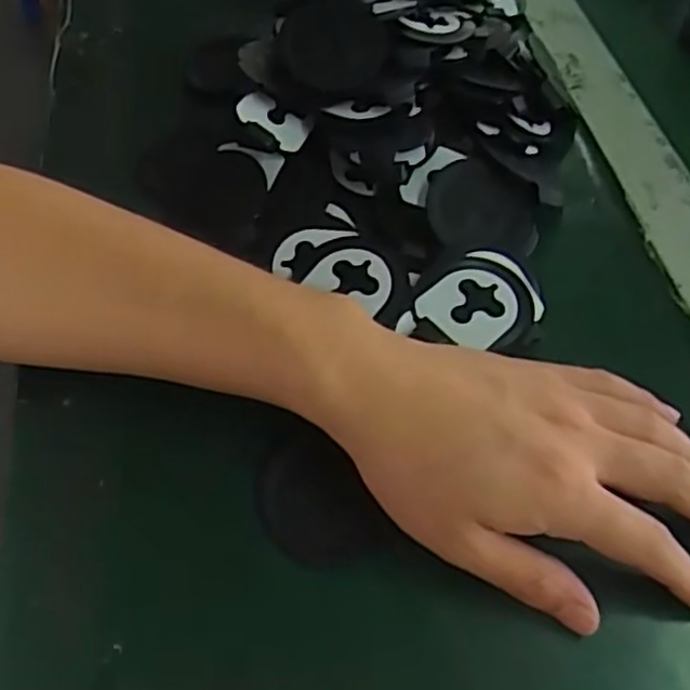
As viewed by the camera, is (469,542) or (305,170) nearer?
(469,542)

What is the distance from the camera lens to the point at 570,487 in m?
0.284

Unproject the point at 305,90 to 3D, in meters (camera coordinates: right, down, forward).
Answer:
(-0.023, -0.145, 0.416)

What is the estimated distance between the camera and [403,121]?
0.420 m

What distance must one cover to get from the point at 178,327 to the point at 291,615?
4.96 inches

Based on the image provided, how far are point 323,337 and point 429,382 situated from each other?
46mm

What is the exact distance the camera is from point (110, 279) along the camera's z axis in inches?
12.38

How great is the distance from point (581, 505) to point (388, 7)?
0.309m

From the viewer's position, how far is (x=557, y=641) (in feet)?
0.992

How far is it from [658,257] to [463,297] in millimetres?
124

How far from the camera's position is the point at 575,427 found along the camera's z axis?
0.996ft

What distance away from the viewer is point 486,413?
11.50 inches

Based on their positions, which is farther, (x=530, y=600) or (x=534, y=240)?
(x=534, y=240)

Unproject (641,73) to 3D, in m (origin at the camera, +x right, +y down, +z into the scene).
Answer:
(0.245, -0.226, 0.615)

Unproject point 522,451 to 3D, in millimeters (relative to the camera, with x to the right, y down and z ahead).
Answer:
(67, 40, 287)

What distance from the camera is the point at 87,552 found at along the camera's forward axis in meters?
0.314

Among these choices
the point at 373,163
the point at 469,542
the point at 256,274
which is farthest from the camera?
the point at 373,163

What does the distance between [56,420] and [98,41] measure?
0.979ft

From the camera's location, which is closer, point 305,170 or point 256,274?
point 256,274

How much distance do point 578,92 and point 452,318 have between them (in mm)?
230

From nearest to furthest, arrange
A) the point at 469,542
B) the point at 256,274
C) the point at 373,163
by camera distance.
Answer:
the point at 469,542
the point at 256,274
the point at 373,163

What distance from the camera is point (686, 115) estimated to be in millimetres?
610

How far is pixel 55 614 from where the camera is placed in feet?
0.987
